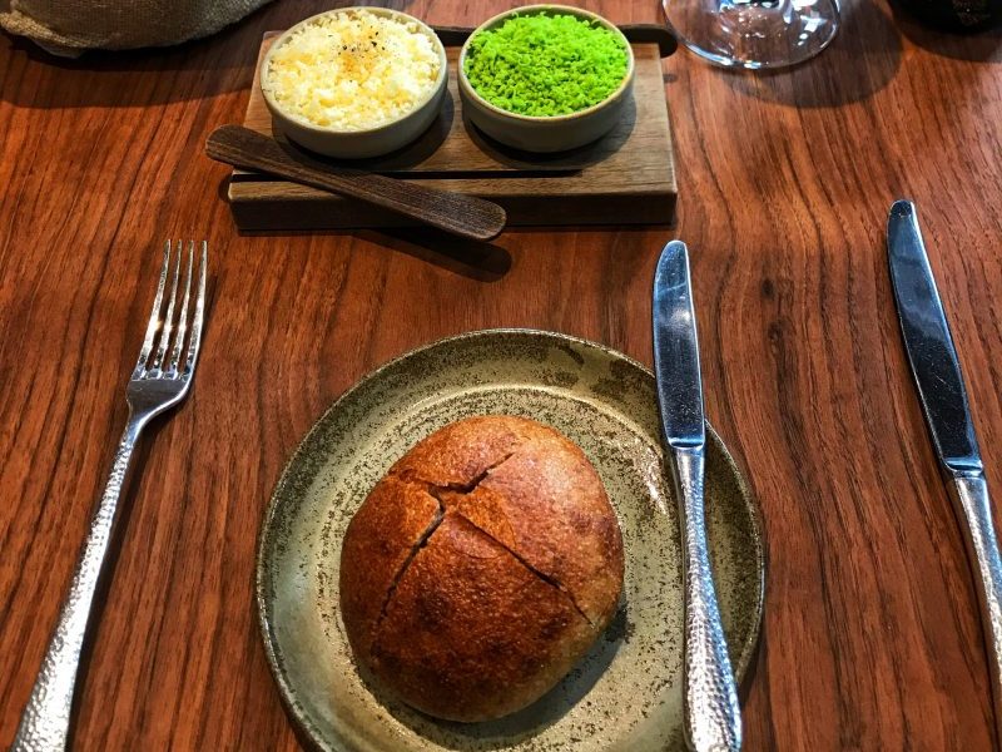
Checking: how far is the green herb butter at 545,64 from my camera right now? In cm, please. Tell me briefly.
49.6 cm.

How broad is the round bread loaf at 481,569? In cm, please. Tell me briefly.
10.7 cm or so.

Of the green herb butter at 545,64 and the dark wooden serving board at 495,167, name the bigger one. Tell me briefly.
The dark wooden serving board, in real size.

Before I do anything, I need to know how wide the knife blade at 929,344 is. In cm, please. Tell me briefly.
1.9 cm

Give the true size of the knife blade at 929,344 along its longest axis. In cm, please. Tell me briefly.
11.3 cm or so.

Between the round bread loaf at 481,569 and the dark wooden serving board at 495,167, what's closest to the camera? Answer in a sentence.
The round bread loaf is the nearer one.

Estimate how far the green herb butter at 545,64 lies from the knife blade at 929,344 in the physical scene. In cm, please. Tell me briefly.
Just about 20.6 cm.

